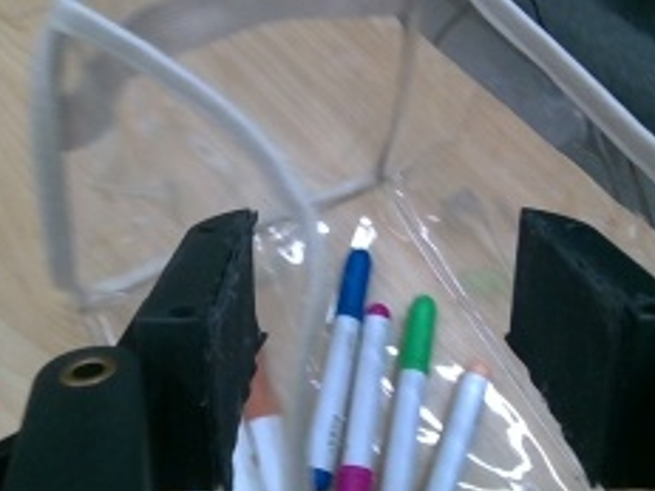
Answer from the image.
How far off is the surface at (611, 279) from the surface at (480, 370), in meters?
0.282

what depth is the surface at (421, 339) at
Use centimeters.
33.7

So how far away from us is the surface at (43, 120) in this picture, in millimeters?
192

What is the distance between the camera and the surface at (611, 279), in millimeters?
77

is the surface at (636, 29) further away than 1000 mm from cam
yes

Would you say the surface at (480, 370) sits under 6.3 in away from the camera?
no

